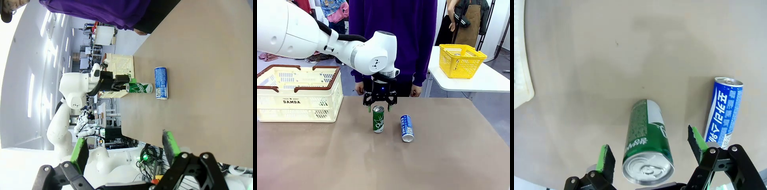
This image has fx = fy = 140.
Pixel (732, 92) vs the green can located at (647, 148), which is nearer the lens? green can located at (647, 148)
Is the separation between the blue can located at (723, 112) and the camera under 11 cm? No
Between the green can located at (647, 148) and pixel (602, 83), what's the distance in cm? 14.4
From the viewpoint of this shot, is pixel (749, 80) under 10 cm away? No
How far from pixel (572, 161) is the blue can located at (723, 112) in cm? 34.0
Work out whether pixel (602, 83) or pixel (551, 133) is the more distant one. pixel (551, 133)
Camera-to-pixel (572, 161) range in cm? 29.8
